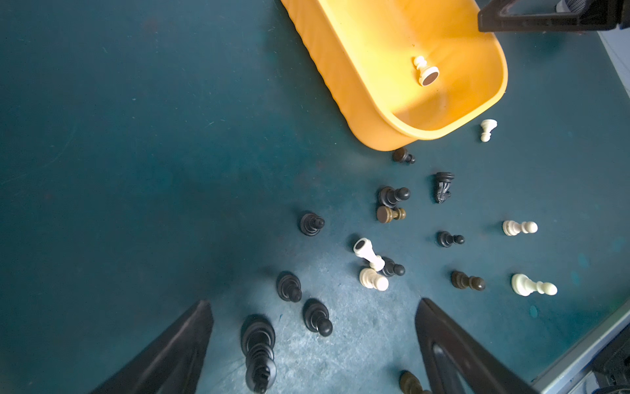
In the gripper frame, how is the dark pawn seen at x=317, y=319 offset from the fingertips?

right by 0.3cm / down by 6.4cm / forward by 4.3cm

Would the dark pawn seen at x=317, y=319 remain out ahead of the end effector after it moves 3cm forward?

yes

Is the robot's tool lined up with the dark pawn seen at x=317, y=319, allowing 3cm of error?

no

